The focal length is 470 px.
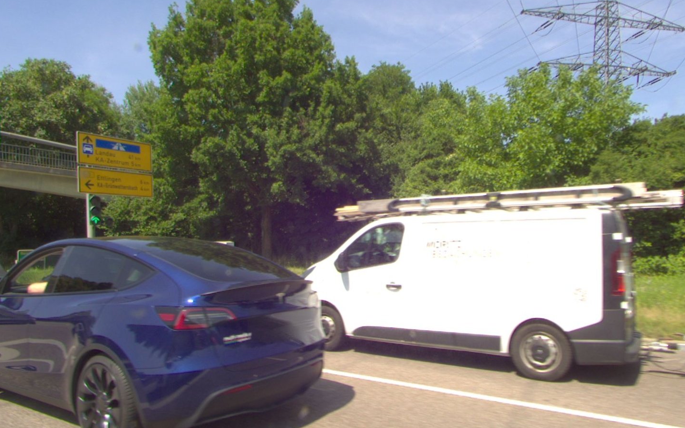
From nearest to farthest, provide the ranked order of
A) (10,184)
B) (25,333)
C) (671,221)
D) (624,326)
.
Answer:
(25,333) < (624,326) < (671,221) < (10,184)

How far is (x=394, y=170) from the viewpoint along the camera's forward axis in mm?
25843

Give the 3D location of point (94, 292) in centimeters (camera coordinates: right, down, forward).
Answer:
(-198, 61, 388)

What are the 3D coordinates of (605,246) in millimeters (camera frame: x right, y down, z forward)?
(2786, 332, 4781)

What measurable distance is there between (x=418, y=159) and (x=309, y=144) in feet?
26.2

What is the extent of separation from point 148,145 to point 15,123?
1442cm

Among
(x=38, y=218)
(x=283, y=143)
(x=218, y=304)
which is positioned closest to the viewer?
(x=218, y=304)

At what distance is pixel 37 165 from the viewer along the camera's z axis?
27809 mm

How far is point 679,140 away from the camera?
15481 millimetres

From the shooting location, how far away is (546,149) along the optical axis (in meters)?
15.6

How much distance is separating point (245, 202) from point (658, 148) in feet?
77.6

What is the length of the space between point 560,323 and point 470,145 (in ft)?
51.8

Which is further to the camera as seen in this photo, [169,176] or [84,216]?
[84,216]

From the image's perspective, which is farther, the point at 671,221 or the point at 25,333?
the point at 671,221

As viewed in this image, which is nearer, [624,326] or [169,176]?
[624,326]

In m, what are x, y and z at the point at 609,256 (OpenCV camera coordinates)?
(2.80, 0.43, 4.75)

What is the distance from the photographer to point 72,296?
402 centimetres

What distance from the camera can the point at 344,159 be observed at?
23.1 metres

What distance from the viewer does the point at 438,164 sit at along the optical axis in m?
24.4

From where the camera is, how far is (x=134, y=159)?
68.7ft

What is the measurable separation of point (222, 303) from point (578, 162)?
15.9 meters

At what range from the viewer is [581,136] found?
1611cm

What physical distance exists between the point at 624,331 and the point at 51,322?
211 inches
